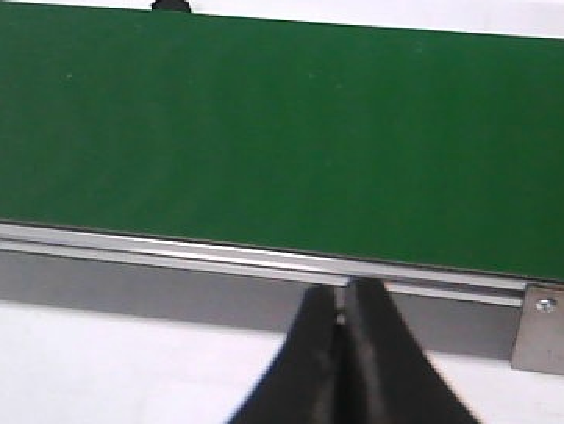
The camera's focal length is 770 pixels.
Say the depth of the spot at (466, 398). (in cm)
About 34.8 cm

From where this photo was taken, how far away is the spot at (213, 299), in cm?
About 39.3 cm

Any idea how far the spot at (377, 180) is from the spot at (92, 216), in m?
About 0.124 m

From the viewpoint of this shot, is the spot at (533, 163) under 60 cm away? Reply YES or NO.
YES

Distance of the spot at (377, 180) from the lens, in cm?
About 33.8 cm

